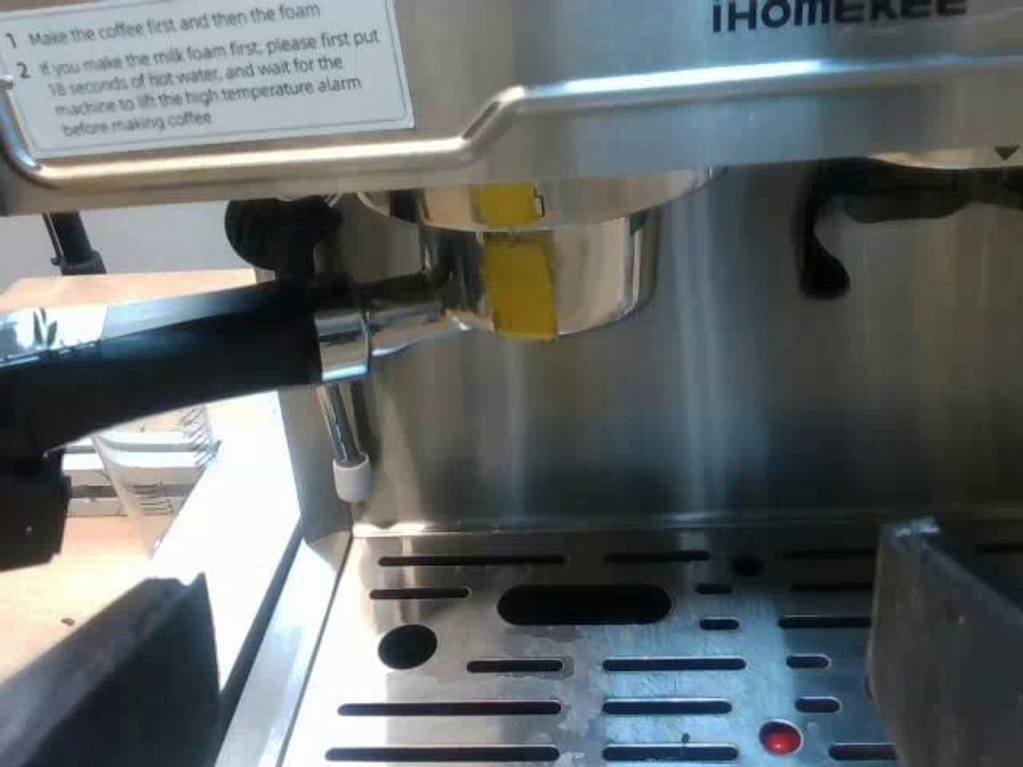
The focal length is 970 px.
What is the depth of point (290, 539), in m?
0.369
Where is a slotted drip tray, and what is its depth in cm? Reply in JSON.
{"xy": [592, 647], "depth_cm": 30.2}
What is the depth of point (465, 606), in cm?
32.2
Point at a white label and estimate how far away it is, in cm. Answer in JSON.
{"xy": [157, 72], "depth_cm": 16.8}
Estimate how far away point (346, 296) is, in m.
0.242
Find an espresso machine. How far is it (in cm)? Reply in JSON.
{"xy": [630, 568], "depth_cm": 33.1}
